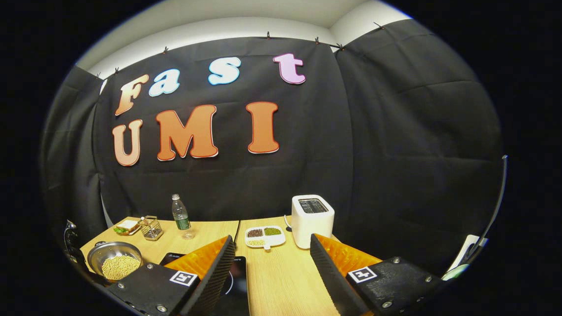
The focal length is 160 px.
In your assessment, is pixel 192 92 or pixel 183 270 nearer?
pixel 183 270

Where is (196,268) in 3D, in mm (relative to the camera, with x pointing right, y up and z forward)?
(-56, -85, 71)

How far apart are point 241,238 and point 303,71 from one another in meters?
1.171

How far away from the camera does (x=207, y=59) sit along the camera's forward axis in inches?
31.35

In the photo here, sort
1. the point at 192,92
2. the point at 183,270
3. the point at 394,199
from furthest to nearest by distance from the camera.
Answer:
the point at 192,92 > the point at 394,199 > the point at 183,270

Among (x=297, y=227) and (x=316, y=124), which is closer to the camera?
(x=297, y=227)

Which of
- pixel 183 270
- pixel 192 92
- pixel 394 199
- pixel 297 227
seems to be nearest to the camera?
pixel 183 270

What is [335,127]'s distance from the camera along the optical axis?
3.136 feet

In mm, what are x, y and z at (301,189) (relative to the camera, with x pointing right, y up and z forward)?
(126, -211, 926)

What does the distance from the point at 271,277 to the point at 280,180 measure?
614 mm

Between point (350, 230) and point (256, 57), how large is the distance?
1494mm

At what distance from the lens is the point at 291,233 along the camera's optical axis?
616 mm

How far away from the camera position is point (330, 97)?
0.961 metres

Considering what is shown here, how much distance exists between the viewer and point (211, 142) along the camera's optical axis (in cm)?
81.7

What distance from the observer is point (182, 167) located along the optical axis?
0.775 meters

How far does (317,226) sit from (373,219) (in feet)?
1.902

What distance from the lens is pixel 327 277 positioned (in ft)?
0.260

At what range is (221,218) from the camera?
2.718 feet

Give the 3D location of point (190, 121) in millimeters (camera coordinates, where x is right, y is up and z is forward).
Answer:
(-514, 246, 781)

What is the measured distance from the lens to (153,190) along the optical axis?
71.9 centimetres

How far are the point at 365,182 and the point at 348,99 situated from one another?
25.58 inches

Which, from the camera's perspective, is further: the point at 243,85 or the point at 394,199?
the point at 243,85

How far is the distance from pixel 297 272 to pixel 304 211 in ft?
0.769
